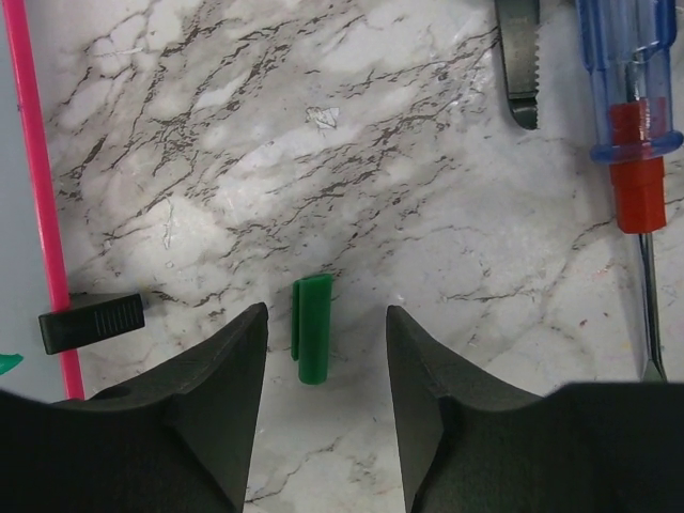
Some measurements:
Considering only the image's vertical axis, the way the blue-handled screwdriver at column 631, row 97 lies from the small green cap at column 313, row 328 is up.
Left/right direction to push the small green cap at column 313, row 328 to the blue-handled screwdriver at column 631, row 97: right.
